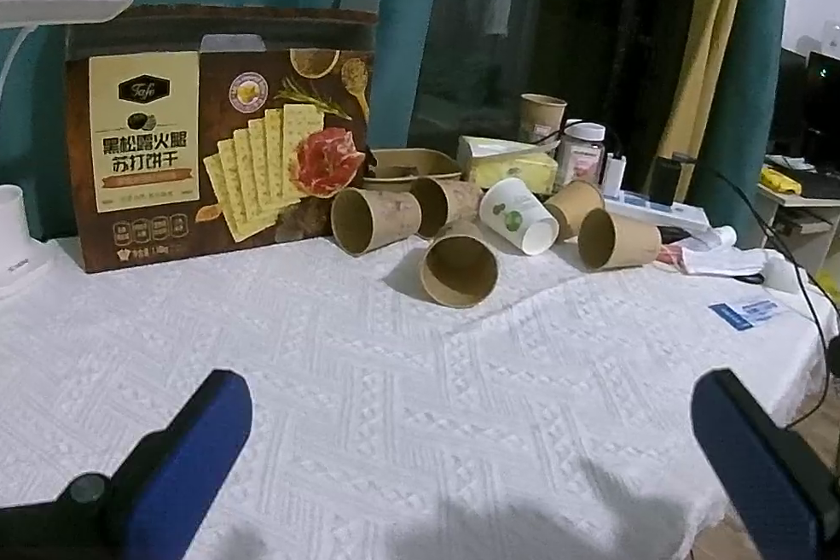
Claim one: the cup is longer than the cracker box at pixel (x=217, y=126). Claim two: the cup is shorter than the cracker box at pixel (x=217, y=126). Which one can be rejected, claim one or claim two? -> Claim one.
In a largest-first ranking, would it be wrong to place the cup behind the cracker box at pixel (x=217, y=126)? -> No.
Would panning the wrist camera slightly right bring the cracker box at pixel (x=217, y=126) nearer the image centre? -> No.
Say the cracker box at pixel (x=217, y=126) is blown rightward. Does it drift toward the edge or the middle of the image? -> The middle.
